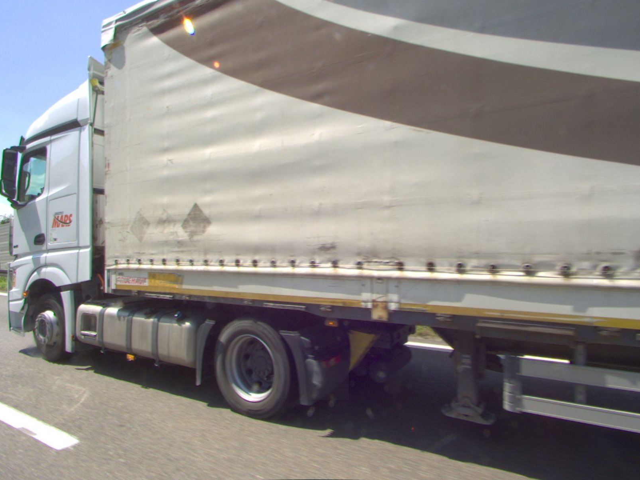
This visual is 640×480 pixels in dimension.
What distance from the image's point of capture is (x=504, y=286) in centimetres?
248

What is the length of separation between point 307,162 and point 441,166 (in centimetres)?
106

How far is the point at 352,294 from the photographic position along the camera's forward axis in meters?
3.01

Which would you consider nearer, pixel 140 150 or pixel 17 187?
pixel 140 150

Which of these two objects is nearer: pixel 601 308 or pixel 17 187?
pixel 601 308

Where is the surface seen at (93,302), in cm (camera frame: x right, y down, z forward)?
(-286, 75, 489)

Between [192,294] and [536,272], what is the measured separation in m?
2.94

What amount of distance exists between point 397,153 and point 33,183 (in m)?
5.63

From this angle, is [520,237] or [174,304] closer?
[520,237]

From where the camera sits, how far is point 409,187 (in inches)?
111

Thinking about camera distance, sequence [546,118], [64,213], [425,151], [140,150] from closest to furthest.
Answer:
[546,118] < [425,151] < [140,150] < [64,213]

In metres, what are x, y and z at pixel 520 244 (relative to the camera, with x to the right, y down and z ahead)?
(1.25, 0.02, 2.47)

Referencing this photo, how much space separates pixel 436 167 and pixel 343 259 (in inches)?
36.9

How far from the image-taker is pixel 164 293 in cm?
402

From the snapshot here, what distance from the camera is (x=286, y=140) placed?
329cm

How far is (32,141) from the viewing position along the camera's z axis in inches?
224

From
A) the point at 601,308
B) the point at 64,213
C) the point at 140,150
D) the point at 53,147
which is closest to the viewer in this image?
the point at 601,308

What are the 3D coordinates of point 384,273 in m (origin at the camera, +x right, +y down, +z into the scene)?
(0.47, 0.23, 2.88)

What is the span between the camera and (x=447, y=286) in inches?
105

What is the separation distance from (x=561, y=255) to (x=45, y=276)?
598 cm

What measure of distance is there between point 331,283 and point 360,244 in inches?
15.2

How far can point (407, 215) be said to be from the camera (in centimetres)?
282

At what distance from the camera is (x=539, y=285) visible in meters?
2.39
